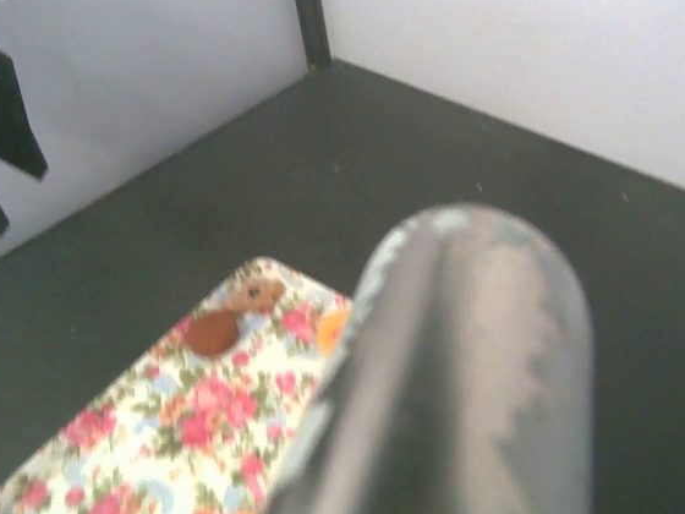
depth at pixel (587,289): 464 millimetres.
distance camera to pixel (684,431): 363 millimetres.
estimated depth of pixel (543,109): 630 millimetres.
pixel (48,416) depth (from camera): 460 millimetres.
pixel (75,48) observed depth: 635 millimetres.
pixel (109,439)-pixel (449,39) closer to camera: Pixel (109,439).
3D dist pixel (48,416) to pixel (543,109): 605 millimetres.
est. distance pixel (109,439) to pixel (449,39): 584 millimetres.
